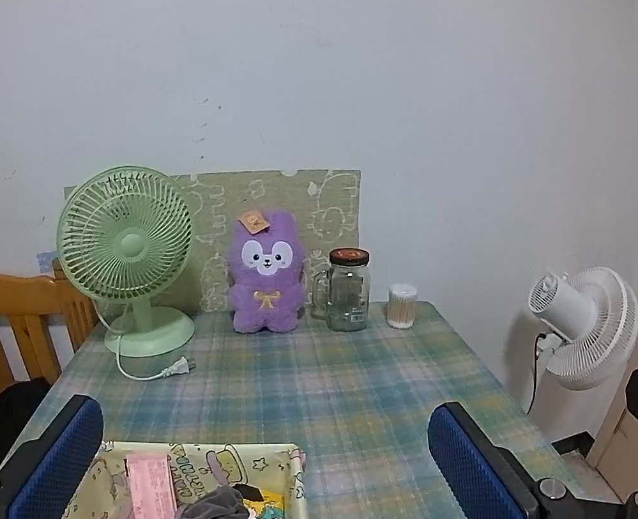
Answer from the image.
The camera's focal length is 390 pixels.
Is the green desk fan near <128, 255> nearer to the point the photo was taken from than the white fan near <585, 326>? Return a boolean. true
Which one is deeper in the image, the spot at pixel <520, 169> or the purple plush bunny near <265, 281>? the spot at pixel <520, 169>
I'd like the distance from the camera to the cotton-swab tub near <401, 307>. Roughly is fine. about 72cm
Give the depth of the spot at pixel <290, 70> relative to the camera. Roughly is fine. about 68cm
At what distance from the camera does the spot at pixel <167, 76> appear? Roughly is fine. about 64cm
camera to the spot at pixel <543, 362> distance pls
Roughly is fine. about 79cm
